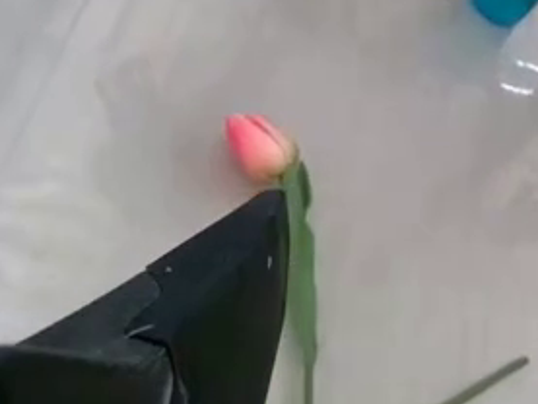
Query: Give me the longest visible dimension of the pink tulip.
[1] 9.2 centimetres [2] 4.4 centimetres
Result: [2]
Query: Please work out how wide the pink tulip is.
[1] 4.9 centimetres [2] 3.1 centimetres
Result: [2]
Query: distance camera the pink tulip
[1] 73.6 centimetres [2] 36.3 centimetres
Result: [2]
